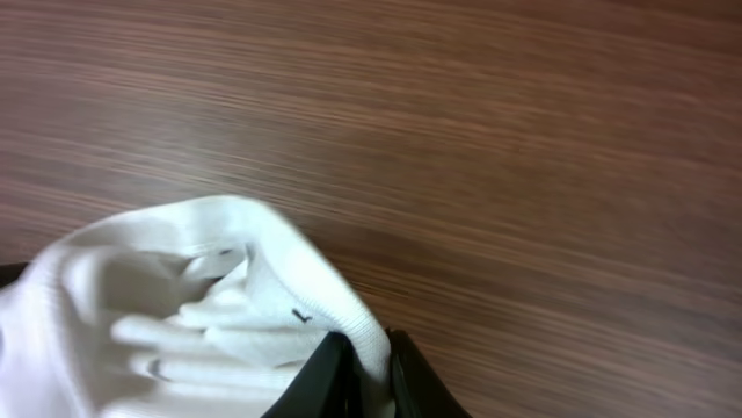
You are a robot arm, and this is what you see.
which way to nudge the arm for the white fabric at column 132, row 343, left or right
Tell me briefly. Going by the photo, left.
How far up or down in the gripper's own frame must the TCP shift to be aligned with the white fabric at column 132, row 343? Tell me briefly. Shift 0.9 in down.
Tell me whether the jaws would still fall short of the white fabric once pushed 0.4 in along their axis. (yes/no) Yes.
